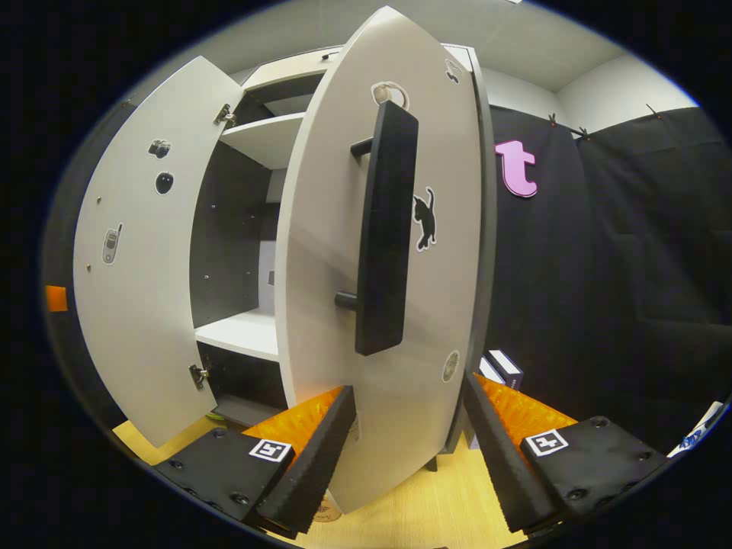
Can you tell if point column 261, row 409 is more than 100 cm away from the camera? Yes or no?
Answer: No.
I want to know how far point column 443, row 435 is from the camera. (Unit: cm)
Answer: 31.7 cm.
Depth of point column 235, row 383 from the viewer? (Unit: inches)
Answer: 21.5 in.
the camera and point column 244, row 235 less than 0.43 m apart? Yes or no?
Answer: No.
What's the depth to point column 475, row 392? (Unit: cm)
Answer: 11.0 cm.
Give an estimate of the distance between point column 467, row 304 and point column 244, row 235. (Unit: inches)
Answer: 22.8 in.
